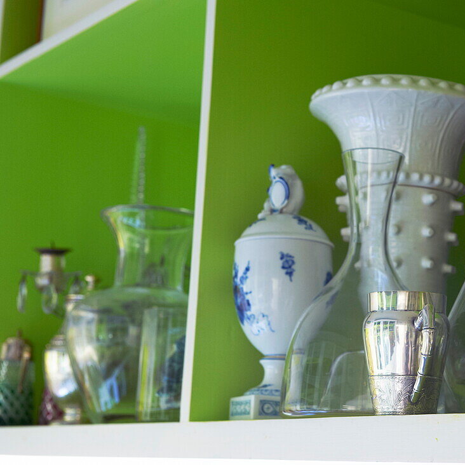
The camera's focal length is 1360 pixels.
Seen from the camera, of the porcelain lidded urn @ x=275, y=284 and the silver cup @ x=406, y=351 the further one is the porcelain lidded urn.
Going straight from the point at x=431, y=399 to the porcelain lidded urn @ x=275, y=284 covers 0.3m.
Measured from the camera, the clear glass vase @ x=344, y=301 is 1.3m away.
The point at x=37, y=356 lies at roughly 1.9m from the camera.
The actual distance between the silver cup @ x=406, y=351 and the point at x=272, y=253 is close to 0.3m.
From the camera, the point at x=272, y=253 is more distant than the point at x=431, y=399 by 0.2m.
